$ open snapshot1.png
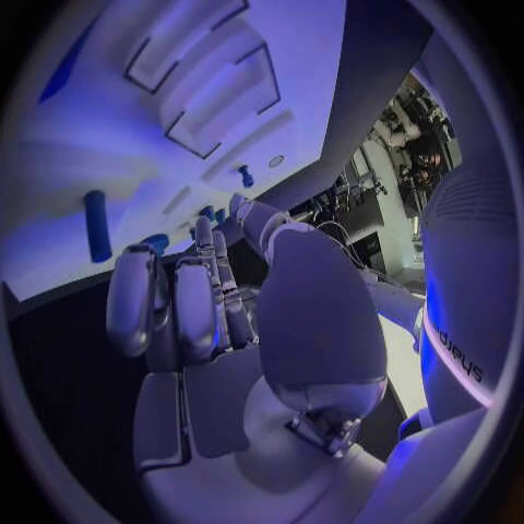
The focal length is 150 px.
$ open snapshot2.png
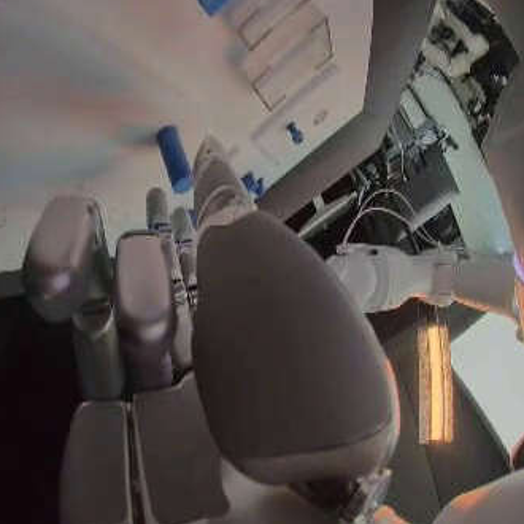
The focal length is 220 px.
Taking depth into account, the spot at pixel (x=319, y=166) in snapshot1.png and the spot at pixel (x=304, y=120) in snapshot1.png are eight inches apart.
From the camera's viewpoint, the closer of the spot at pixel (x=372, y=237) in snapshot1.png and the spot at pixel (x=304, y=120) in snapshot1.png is the spot at pixel (x=304, y=120) in snapshot1.png.
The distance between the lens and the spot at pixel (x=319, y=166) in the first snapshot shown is eleven inches.
